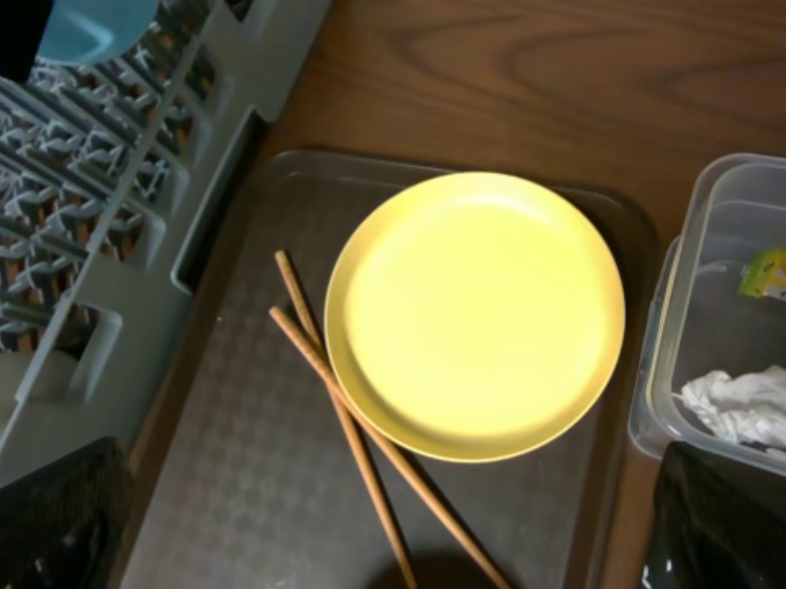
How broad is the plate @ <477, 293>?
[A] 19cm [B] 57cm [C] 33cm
A
